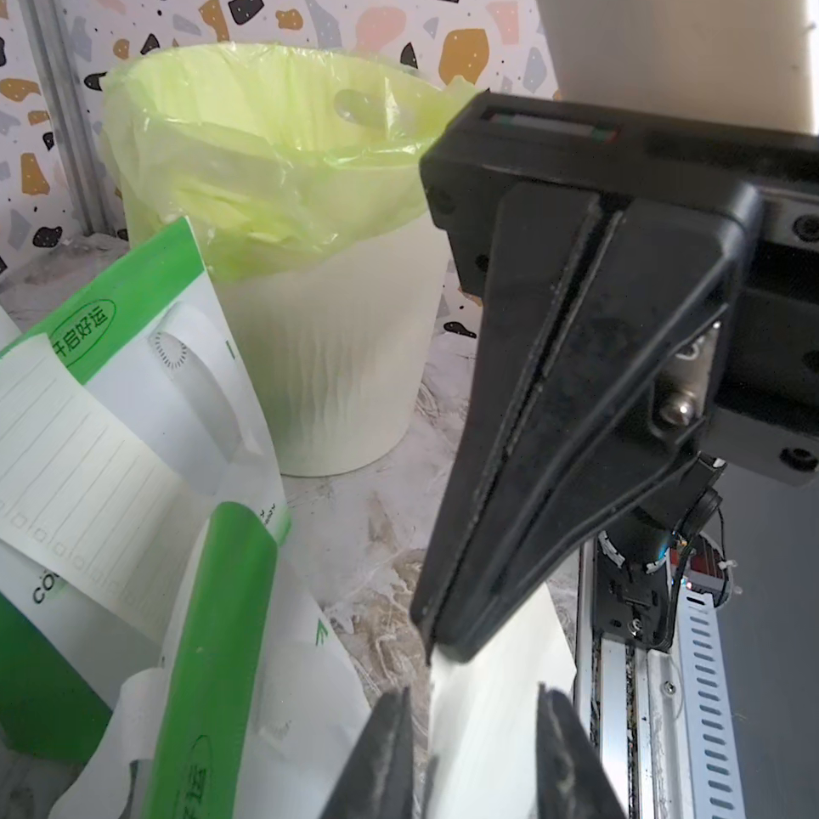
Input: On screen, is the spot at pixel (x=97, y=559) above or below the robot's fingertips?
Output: Above.
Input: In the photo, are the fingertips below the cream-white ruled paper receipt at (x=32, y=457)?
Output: Yes.
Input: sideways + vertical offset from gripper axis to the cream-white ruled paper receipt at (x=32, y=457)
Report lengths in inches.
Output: Left: 7.3 in, down: 1.6 in.
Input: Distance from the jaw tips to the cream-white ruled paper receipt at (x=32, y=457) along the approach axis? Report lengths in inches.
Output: 5.5 in.
